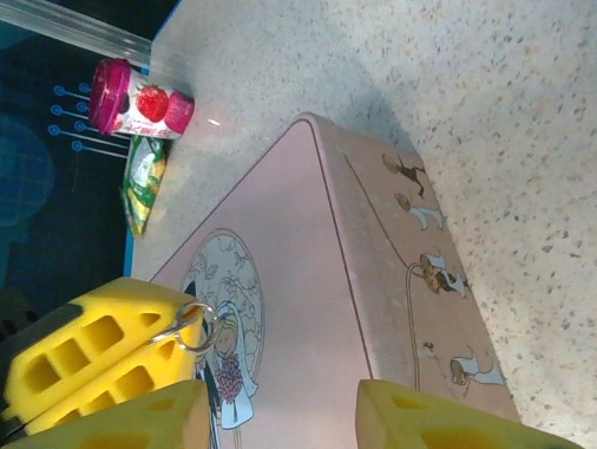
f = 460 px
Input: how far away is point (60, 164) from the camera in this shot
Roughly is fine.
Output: 747 mm
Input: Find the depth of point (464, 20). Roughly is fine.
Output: 273 mm
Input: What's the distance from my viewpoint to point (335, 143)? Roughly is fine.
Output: 229 mm
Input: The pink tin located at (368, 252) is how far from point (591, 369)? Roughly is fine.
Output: 102 mm
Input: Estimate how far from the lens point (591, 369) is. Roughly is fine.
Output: 193 mm
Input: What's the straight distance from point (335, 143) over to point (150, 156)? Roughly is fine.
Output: 459 mm
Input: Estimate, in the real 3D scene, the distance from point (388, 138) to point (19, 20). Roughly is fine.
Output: 734 mm
